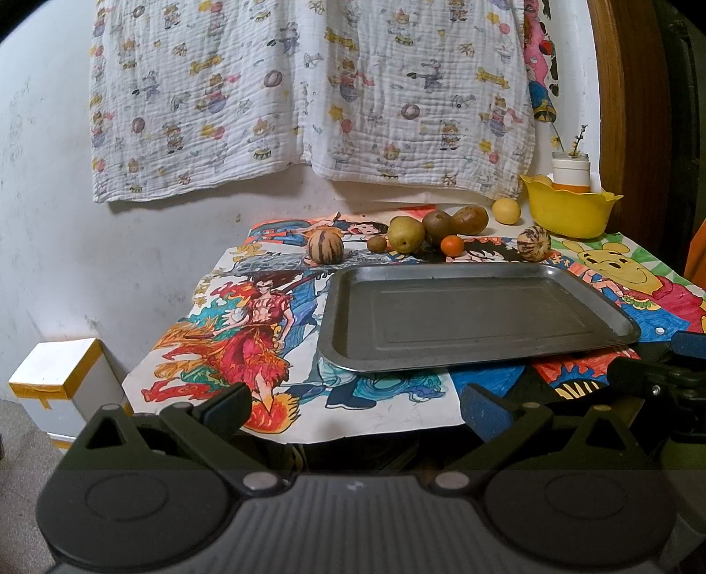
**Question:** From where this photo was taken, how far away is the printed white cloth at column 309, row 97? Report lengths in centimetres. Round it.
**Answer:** About 48 centimetres from the camera.

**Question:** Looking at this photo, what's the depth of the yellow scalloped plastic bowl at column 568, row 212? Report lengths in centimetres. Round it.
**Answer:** The depth is 48 centimetres.

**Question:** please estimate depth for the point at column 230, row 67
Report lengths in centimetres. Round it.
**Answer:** Around 47 centimetres.

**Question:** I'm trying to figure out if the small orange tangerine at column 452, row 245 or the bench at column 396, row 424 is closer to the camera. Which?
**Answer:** I'd say the bench.

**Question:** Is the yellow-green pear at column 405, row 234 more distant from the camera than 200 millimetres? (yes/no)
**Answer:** yes

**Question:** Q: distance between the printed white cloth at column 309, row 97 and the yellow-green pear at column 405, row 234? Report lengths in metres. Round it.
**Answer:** My estimate is 0.30 metres.

